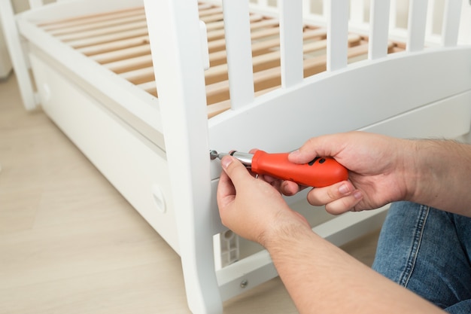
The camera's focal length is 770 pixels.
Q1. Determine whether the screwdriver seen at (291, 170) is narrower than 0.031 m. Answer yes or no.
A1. no

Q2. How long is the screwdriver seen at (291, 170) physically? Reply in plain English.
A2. It's about 0.23 m long.

